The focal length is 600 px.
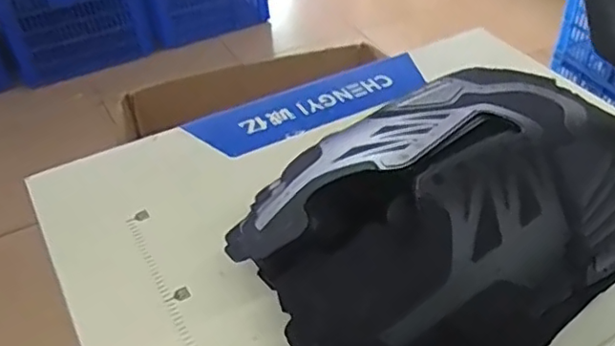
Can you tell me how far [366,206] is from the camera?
1.312 ft

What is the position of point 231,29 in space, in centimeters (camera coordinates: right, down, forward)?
(-30.0, -57.4, 246.5)

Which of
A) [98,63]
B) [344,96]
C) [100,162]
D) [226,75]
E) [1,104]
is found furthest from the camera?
[98,63]

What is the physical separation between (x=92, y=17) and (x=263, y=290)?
198.9cm

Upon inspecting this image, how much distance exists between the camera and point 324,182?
429 millimetres

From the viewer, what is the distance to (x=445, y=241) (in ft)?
1.214

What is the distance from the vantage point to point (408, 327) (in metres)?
0.351

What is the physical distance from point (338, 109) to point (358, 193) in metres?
0.251

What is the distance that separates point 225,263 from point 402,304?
169 millimetres

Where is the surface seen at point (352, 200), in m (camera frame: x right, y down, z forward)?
(0.031, 0.018, 0.405)

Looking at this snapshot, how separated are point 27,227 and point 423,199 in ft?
4.835

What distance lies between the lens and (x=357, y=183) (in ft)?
1.350

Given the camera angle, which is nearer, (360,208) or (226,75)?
(360,208)

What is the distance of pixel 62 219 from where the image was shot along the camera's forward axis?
56.5cm

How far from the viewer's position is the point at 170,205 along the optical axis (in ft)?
1.834

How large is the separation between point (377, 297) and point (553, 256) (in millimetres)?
114

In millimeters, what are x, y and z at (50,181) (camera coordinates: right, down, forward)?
(-236, 8, 576)

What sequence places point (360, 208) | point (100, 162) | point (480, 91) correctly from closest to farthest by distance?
point (360, 208) → point (480, 91) → point (100, 162)

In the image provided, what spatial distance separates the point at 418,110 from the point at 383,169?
0.096 meters

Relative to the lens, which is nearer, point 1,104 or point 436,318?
point 436,318

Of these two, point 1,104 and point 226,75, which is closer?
point 226,75

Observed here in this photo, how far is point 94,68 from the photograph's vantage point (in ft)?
7.612

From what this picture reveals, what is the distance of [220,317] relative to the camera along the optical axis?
440mm
